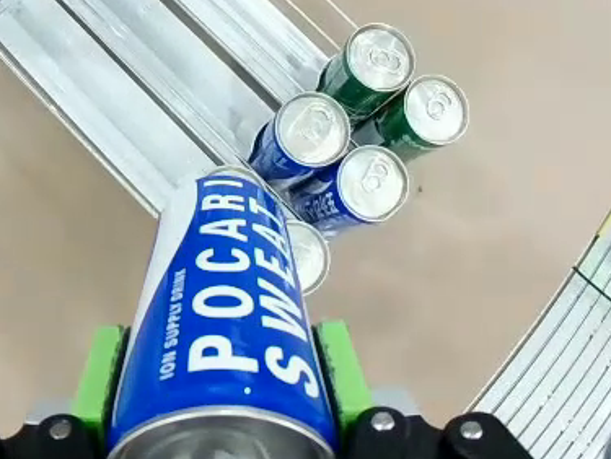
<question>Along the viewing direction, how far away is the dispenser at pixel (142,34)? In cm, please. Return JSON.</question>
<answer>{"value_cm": 50}</answer>
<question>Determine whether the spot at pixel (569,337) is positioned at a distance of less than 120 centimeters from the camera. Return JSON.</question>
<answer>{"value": true}</answer>
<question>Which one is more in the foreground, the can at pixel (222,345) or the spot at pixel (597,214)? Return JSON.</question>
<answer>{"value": "can at pixel (222,345)"}</answer>
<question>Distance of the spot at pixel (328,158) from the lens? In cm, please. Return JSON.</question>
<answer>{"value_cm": 39}</answer>
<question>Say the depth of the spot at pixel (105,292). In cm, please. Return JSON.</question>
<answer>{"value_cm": 48}</answer>
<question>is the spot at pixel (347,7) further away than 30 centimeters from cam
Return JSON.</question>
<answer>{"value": true}</answer>
